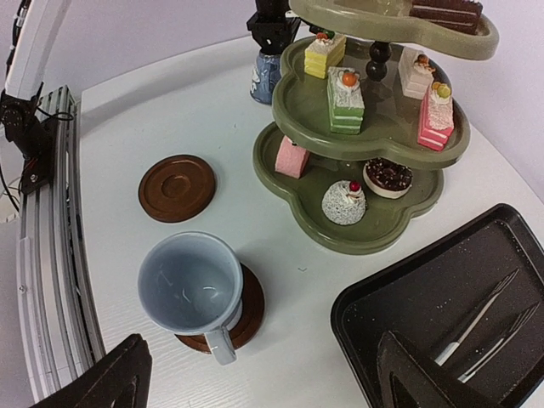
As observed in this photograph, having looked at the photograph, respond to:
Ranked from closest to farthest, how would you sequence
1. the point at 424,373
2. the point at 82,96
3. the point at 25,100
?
1. the point at 424,373
2. the point at 25,100
3. the point at 82,96

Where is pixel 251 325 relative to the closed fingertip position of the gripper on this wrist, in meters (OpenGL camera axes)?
(-0.015, -0.073, -0.191)

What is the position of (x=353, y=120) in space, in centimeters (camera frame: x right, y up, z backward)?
(7.8, 7.6, -24.8)

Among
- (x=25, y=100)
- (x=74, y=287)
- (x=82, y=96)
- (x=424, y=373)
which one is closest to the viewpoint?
(x=424, y=373)

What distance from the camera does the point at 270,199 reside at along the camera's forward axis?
0.38 m

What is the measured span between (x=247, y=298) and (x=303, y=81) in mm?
247

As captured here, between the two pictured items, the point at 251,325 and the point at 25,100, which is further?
the point at 25,100

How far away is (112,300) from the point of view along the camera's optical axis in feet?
1.01

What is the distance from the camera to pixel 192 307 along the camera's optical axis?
0.26 meters

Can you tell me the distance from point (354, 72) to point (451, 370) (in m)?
0.34

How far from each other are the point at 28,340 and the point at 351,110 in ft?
1.48

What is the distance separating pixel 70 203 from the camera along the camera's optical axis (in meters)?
0.39

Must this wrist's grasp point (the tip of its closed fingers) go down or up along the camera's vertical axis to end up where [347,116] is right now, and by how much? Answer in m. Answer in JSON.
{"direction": "up", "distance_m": 0.130}

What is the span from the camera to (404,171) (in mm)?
360

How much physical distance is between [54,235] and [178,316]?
0.844ft

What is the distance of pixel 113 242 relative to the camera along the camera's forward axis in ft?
1.15

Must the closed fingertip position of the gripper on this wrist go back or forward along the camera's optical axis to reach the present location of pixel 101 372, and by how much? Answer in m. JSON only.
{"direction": "back", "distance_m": 0.031}

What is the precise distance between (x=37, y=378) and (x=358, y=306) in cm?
39.0

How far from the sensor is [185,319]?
0.783 feet

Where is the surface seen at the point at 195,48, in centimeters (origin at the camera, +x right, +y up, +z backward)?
(-17.1, 38.2, -63.1)

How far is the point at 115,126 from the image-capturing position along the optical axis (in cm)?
47.8

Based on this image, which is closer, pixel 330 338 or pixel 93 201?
pixel 330 338

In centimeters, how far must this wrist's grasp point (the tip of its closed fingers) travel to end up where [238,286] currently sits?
12.3

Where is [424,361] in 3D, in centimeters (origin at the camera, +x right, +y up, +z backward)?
(4.6, -4.5, -6.8)

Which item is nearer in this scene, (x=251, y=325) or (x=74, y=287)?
(x=251, y=325)

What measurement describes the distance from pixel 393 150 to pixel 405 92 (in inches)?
4.09

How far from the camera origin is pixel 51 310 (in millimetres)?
282
